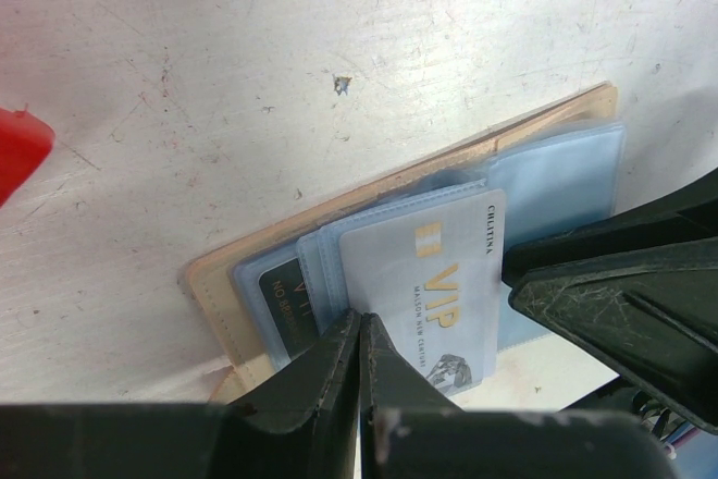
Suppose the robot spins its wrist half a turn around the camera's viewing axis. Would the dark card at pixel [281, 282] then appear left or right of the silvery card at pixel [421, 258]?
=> Right.
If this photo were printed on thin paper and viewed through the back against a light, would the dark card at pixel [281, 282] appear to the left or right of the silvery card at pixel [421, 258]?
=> Right.
